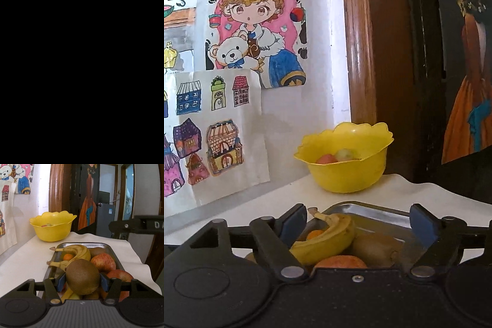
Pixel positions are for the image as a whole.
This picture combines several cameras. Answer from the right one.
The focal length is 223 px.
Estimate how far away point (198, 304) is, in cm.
3.5
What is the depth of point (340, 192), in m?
0.454
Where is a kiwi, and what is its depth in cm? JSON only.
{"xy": [376, 248], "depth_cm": 24.8}
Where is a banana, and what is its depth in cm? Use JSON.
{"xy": [326, 240], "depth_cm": 24.1}
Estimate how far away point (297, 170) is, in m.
0.546
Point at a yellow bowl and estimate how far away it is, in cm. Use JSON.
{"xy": [347, 166], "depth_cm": 40.3}
